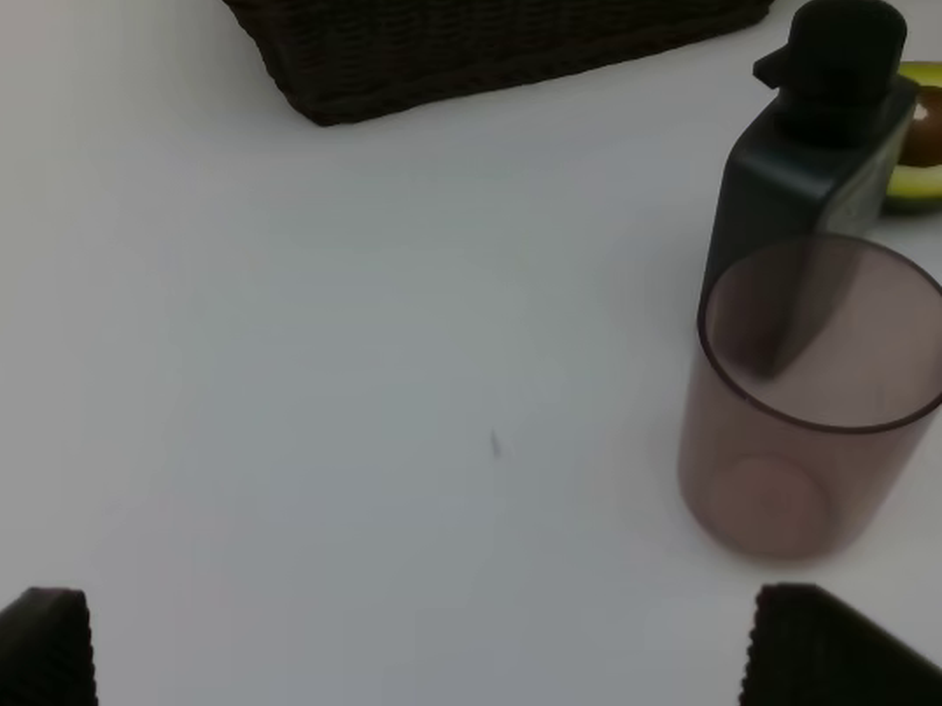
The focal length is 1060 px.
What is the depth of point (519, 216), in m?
0.464
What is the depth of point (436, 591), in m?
0.365
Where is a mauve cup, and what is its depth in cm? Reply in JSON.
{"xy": [815, 386], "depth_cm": 36.3}
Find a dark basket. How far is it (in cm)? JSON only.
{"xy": [372, 27], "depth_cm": 46.3}
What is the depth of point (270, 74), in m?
0.488
